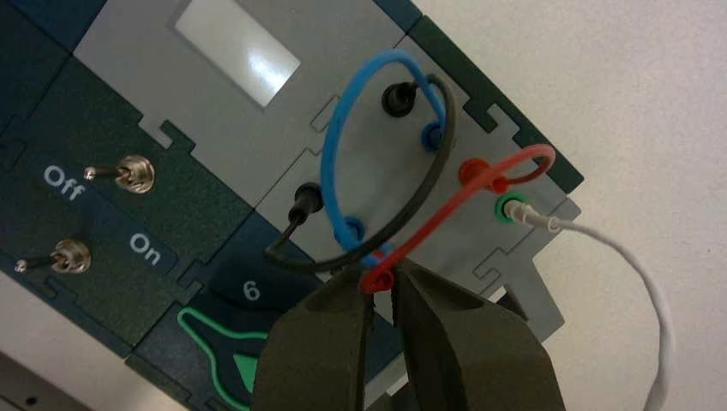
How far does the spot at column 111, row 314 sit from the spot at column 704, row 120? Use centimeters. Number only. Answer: 37.1
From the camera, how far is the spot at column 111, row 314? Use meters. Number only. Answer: 0.181
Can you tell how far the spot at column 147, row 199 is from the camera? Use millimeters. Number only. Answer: 167
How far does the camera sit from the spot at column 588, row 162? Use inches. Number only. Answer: 9.6
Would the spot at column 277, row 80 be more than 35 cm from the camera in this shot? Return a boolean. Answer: false
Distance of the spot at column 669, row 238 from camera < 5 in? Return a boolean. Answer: false
